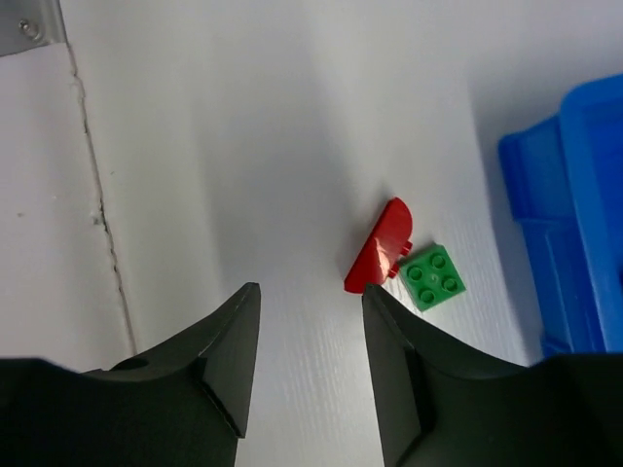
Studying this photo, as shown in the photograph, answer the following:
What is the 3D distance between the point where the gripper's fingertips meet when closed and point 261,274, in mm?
117

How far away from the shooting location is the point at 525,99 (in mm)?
247

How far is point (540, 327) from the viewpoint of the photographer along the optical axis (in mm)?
250

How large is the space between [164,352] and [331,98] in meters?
0.21

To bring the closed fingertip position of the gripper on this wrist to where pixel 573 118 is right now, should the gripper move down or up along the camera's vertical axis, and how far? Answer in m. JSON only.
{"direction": "up", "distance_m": 0.074}

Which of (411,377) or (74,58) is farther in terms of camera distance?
(74,58)

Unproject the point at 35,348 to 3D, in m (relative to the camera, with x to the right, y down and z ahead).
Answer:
(-0.199, 0.078, 0.267)

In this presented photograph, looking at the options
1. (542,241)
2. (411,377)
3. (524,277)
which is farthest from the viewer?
(524,277)

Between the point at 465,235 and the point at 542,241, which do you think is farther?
the point at 465,235

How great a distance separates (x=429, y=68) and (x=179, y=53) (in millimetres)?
169

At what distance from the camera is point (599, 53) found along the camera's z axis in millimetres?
244

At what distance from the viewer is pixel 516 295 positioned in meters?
0.25

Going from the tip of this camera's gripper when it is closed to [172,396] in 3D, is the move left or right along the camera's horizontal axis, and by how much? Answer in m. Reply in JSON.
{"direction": "left", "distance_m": 0.020}

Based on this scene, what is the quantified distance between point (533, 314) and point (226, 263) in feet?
0.68

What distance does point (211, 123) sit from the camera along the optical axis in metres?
0.26

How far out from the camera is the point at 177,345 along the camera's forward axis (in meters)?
0.09

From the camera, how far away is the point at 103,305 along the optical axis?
0.26 metres

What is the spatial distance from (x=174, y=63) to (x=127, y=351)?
20.2 cm

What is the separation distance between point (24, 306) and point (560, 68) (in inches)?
15.63

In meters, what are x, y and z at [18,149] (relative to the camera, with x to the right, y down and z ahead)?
(-0.209, -0.062, 0.264)

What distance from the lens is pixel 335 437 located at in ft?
0.85

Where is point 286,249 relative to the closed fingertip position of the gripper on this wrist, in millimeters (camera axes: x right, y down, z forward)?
(-19, -14, 110)

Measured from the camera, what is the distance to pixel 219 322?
0.10m

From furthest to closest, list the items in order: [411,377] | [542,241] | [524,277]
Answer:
1. [524,277]
2. [542,241]
3. [411,377]

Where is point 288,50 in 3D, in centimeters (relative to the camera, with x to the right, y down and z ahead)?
(-2.0, -12.6, 25.6)

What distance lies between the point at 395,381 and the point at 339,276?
162 mm

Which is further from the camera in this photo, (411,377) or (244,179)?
(244,179)
